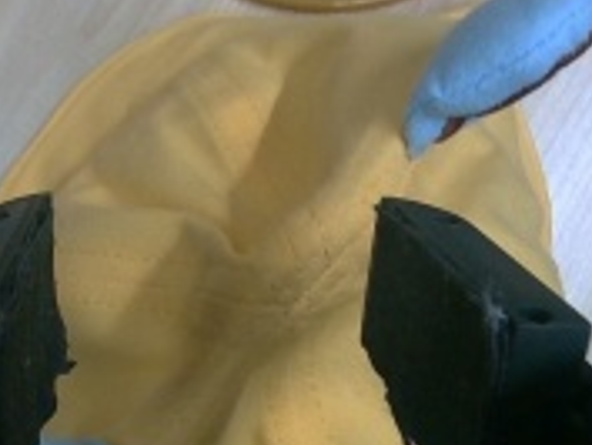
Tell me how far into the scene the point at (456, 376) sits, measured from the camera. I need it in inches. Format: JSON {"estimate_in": 3.3}
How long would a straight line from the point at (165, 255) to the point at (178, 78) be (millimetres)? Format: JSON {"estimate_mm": 68}
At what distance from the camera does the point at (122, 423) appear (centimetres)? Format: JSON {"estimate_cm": 14.9}
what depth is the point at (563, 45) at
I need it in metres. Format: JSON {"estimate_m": 0.126}
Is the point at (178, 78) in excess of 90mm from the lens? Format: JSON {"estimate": true}
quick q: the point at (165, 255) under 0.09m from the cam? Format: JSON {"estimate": false}
